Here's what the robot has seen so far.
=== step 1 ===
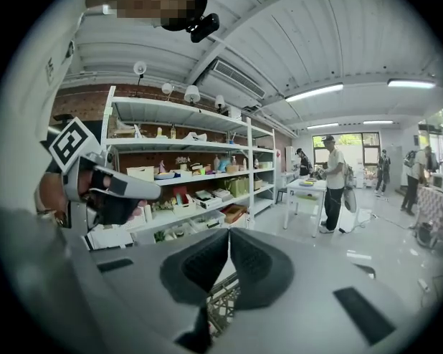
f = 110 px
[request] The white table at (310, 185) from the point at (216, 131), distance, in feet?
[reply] The real-world distance between the white table at (310, 185) and the point at (216, 131) is approximately 6.4 feet.
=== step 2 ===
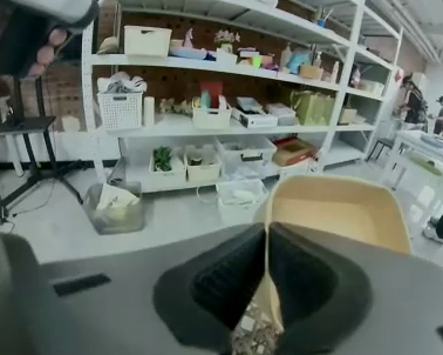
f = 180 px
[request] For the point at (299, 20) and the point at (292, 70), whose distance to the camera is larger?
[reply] Checking the point at (299, 20) against the point at (292, 70), the farther from the camera turns out to be the point at (292, 70).
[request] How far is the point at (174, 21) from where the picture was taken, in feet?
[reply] As far as I can tell, the point at (174, 21) is 3.8 feet from the camera.
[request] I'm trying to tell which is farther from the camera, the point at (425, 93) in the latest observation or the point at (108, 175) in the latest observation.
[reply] Out of the point at (425, 93) in the latest observation and the point at (108, 175) in the latest observation, the one further from the camera is the point at (425, 93) in the latest observation.
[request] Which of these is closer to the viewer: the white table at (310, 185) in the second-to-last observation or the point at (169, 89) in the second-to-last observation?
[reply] Of the white table at (310, 185) in the second-to-last observation and the point at (169, 89) in the second-to-last observation, the lower depth value goes to the point at (169, 89) in the second-to-last observation.
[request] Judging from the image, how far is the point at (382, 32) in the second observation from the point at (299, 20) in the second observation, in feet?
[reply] Measured in 3D, the distance from the point at (382, 32) in the second observation to the point at (299, 20) in the second observation is 5.0 feet.
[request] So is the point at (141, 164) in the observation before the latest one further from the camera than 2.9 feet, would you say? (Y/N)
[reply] Y
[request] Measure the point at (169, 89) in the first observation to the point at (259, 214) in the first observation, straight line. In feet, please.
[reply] The vector from the point at (169, 89) in the first observation to the point at (259, 214) in the first observation has a length of 8.9 feet.
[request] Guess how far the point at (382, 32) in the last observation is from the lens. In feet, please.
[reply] Seen from the camera, the point at (382, 32) in the last observation lies at a depth of 3.5 feet.
